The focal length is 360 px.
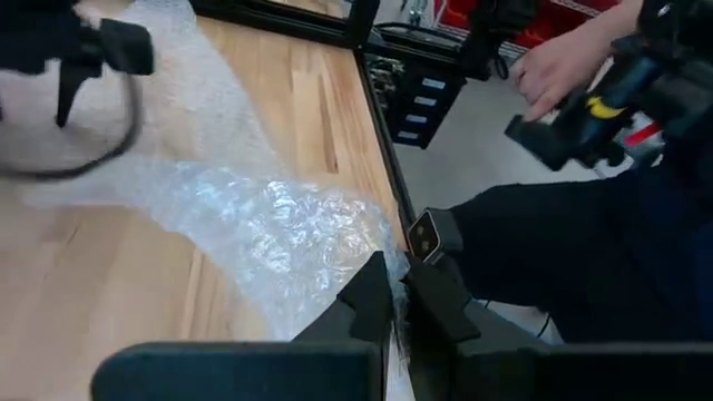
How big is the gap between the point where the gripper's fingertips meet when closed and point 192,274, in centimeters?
22.5

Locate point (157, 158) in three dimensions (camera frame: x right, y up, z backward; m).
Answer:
(-0.194, 0.043, -0.344)

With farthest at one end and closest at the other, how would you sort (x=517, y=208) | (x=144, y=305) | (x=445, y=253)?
(x=517, y=208)
(x=445, y=253)
(x=144, y=305)

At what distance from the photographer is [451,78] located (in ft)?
2.257

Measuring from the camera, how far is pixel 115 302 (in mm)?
251

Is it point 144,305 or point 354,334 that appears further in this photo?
point 144,305

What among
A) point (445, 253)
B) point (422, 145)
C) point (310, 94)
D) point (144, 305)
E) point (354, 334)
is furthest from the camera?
point (422, 145)

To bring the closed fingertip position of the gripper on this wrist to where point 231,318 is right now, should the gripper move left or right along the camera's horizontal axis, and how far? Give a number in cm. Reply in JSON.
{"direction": "left", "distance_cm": 10.6}

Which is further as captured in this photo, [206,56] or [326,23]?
[326,23]

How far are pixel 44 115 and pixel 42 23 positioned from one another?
0.129 m

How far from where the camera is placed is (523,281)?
0.600 meters

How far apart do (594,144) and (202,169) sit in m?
0.374

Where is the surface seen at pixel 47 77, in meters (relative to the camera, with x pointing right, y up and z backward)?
(-0.321, 0.130, -0.366)

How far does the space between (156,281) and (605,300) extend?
0.562 metres

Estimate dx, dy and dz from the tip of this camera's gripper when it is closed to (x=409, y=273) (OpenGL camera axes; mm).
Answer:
(2, 2, 20)

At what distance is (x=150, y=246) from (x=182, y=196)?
0.057 meters

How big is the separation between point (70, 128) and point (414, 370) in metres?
0.394

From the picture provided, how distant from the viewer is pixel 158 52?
45.1 centimetres

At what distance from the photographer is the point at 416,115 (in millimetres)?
737

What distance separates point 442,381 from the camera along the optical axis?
64 millimetres

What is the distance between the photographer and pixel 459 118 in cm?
203.8

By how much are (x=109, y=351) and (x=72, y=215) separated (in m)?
0.119

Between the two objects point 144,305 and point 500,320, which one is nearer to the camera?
point 500,320

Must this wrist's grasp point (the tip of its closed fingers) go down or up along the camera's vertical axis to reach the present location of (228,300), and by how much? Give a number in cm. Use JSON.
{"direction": "down", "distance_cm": 5.5}

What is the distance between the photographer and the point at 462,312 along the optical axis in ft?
0.223

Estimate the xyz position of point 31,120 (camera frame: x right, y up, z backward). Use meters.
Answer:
(-0.300, 0.076, -0.326)

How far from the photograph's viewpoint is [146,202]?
31.0 centimetres
